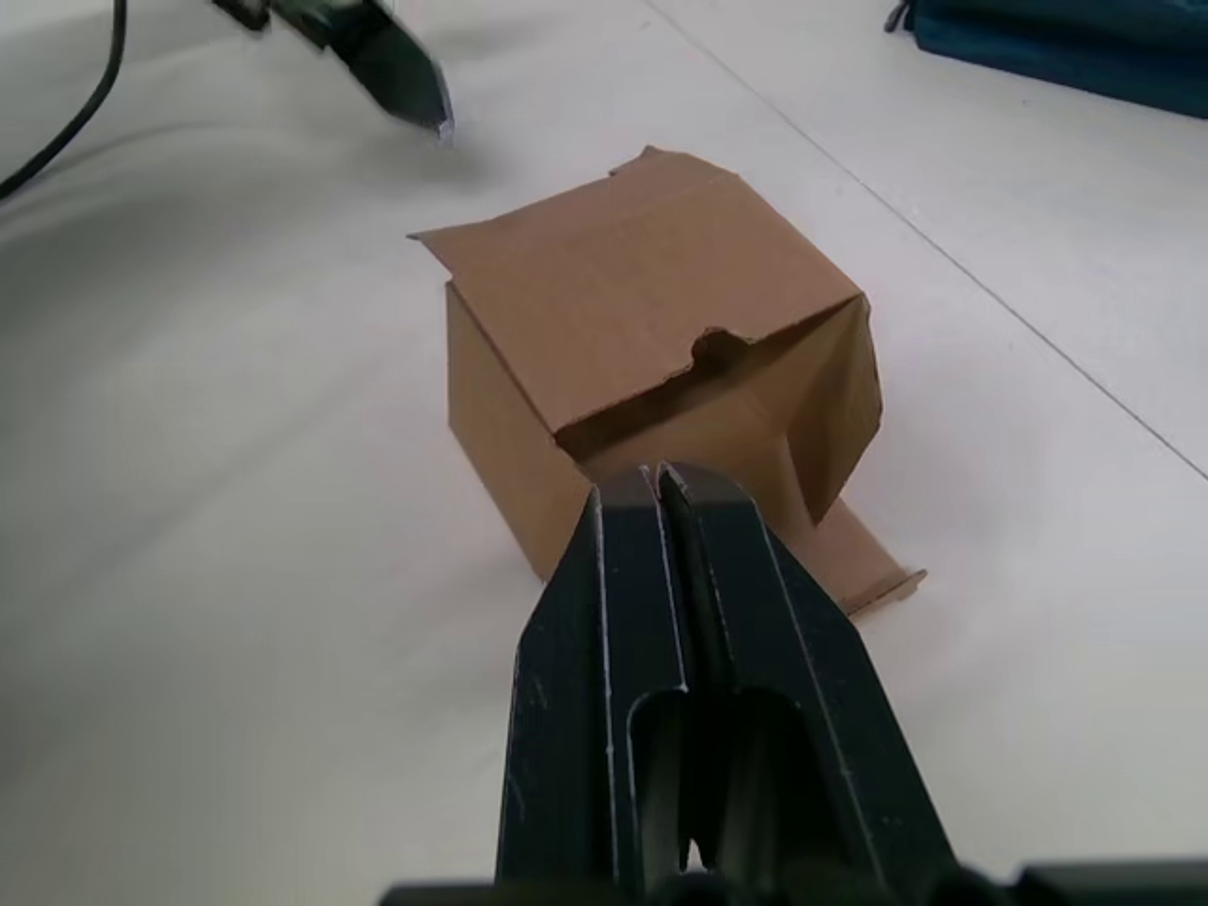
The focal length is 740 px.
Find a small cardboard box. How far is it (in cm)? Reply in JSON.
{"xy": [644, 316], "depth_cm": 20.2}
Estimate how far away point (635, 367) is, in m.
0.19
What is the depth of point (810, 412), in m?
0.22
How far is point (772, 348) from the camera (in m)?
0.21
